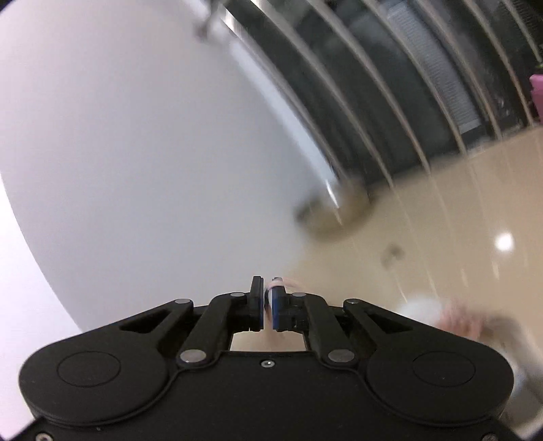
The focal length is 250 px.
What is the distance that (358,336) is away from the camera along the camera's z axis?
70 mm

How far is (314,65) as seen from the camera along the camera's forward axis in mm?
709

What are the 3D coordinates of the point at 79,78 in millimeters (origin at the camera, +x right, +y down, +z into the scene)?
(-449, -348, 407)

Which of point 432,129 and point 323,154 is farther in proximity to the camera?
point 323,154

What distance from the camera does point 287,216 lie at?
2.391ft

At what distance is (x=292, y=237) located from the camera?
0.713 meters

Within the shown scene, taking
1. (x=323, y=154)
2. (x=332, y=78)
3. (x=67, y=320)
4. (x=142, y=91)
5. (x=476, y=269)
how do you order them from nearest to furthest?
(x=476, y=269)
(x=67, y=320)
(x=142, y=91)
(x=332, y=78)
(x=323, y=154)

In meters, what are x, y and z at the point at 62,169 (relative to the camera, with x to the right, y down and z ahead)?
(-0.390, -0.103, 0.362)

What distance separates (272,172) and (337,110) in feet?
1.016

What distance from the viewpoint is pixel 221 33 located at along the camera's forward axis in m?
0.811

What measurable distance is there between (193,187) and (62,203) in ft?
0.959

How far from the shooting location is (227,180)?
0.626 m

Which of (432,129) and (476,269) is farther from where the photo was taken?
(432,129)

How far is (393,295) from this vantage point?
1.058ft

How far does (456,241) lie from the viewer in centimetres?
32.0

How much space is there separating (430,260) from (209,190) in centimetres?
48.0

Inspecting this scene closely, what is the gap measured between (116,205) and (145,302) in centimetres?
19.2
